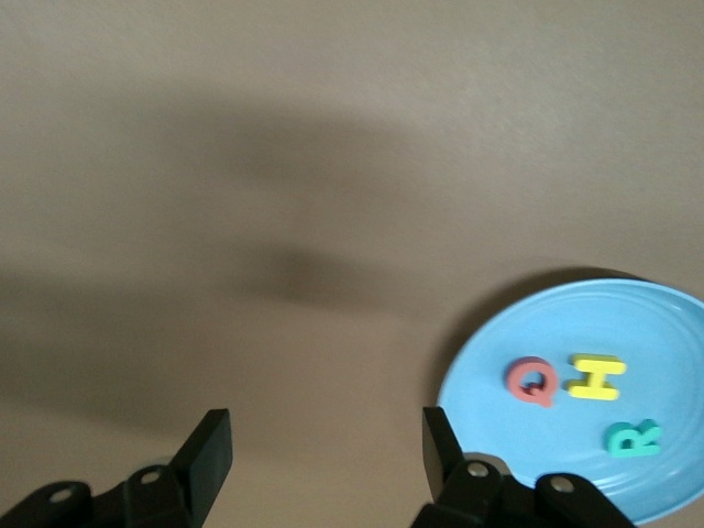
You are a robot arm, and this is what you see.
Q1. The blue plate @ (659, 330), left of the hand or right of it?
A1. Right.

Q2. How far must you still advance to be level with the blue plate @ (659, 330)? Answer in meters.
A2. 0.109 meters.

